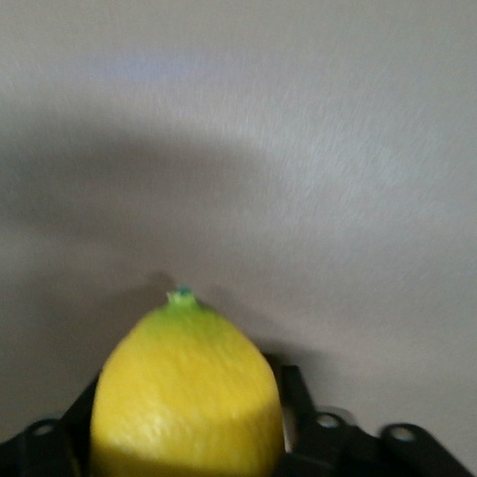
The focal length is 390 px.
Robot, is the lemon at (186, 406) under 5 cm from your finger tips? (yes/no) No.
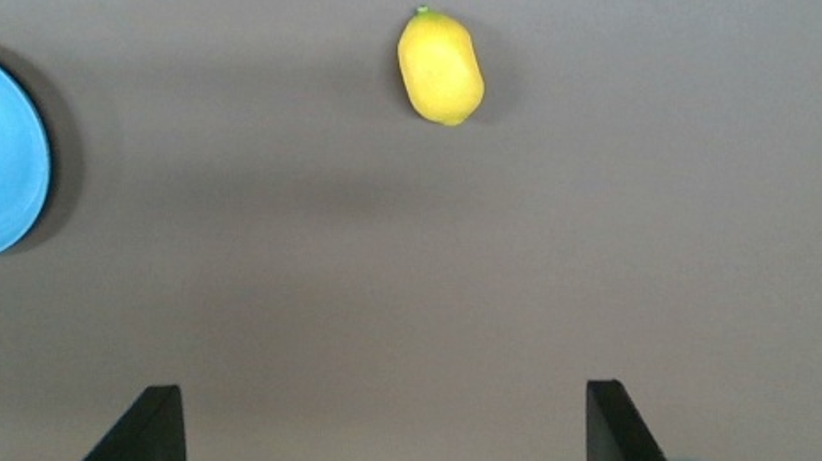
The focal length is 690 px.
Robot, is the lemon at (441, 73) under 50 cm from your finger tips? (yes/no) Yes.
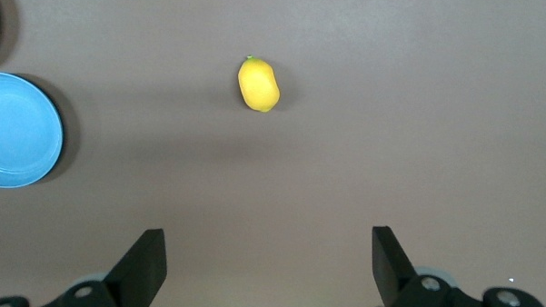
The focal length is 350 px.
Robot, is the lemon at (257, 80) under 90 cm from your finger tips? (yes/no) Yes.
